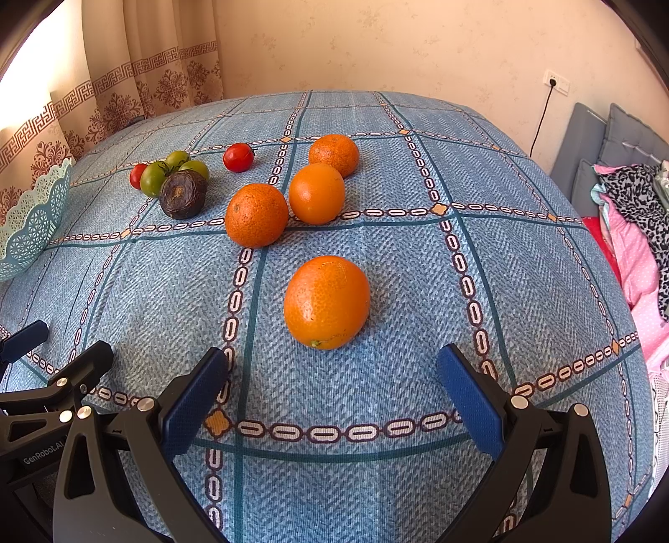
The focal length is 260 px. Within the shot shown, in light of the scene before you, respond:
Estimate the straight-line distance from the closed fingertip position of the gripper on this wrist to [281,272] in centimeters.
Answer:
5.0

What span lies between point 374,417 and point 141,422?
0.290 feet

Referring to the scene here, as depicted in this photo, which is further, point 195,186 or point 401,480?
point 195,186

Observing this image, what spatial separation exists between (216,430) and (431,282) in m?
0.13

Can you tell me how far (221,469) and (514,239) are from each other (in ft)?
0.72

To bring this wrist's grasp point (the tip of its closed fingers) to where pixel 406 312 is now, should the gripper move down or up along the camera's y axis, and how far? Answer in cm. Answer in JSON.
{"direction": "up", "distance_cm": 1.8}

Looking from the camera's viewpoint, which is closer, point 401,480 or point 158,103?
point 401,480

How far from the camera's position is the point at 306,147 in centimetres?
23.6

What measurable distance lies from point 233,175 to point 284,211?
0.10 metres

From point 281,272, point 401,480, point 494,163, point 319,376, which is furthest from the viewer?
point 494,163

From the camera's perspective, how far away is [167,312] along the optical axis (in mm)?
126

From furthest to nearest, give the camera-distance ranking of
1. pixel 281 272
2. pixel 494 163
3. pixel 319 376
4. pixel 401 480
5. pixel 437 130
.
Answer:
1. pixel 437 130
2. pixel 494 163
3. pixel 281 272
4. pixel 319 376
5. pixel 401 480

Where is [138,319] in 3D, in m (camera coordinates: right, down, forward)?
(-0.118, 0.027, 0.123)

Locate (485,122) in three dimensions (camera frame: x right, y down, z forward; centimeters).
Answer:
(24.9, -24.9, 30.9)

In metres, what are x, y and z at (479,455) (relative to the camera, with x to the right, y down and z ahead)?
(0.065, 0.079, 0.079)

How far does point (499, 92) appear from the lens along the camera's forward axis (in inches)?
29.43

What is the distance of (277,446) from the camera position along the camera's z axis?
0.294 feet

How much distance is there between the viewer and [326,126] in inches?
10.47

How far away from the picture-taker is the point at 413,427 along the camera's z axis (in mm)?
93

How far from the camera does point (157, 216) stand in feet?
0.58

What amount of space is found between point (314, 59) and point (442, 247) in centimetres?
106.9

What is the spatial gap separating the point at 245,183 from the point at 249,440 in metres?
0.19

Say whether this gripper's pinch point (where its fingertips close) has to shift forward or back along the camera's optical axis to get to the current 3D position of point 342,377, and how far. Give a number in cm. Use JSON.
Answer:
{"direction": "back", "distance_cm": 2.0}

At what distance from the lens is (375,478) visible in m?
0.08

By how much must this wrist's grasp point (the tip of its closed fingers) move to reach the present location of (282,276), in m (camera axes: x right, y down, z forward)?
(-0.029, -0.036, 0.012)

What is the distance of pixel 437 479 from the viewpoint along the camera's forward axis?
0.08m
